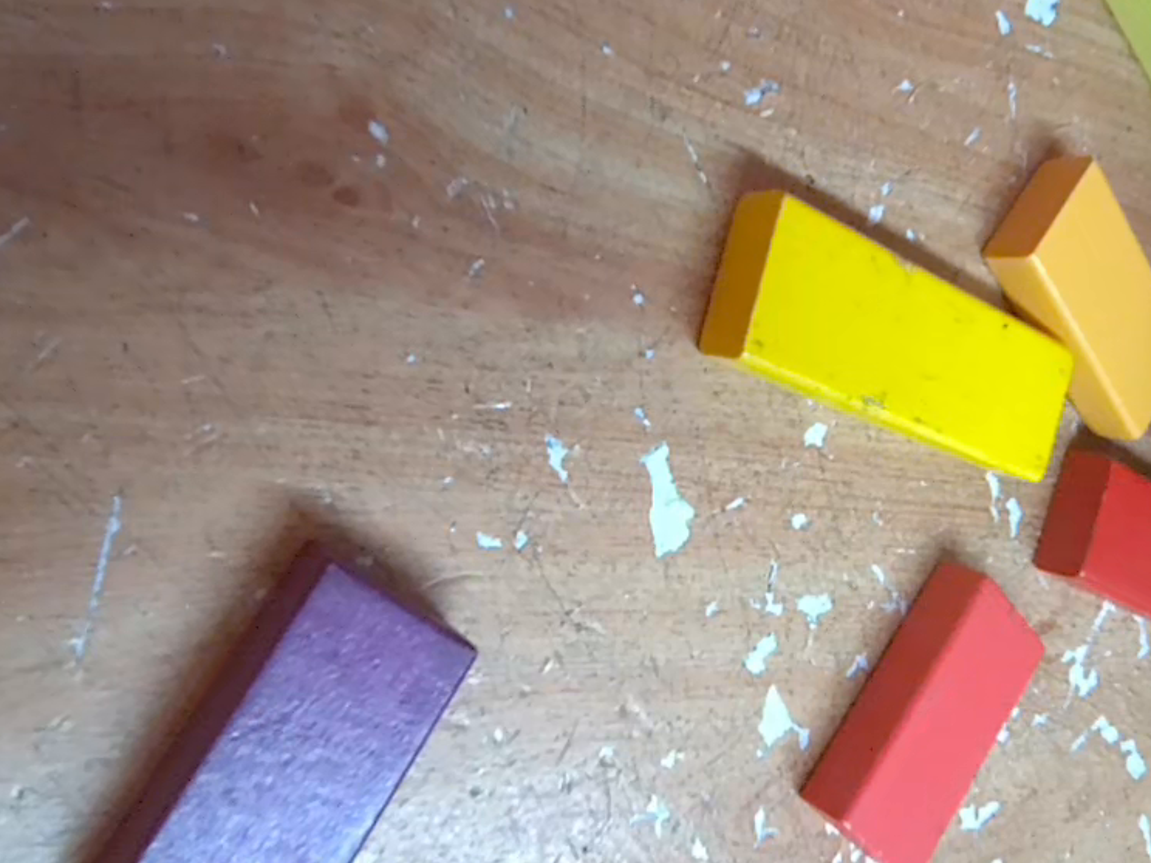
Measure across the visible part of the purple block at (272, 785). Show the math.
Real size ~ 3.4 cm
Opposite edges: (161, 718), (365, 842)
Size in the image = sqrt((365 - 161)**2 + (842 - 718)**2) = 239 px
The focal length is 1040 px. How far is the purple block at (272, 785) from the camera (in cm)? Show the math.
Depth = focal length * real size / size in the image = 1040 * 3.4 / 239 = 14.8 cm
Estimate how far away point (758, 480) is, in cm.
20.8
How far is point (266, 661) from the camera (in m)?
0.146
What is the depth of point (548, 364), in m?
0.178
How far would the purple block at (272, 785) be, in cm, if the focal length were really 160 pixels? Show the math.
Depth = focal length * real size / size in the image = 160 * 3.4 / 239 = 2.3 cm
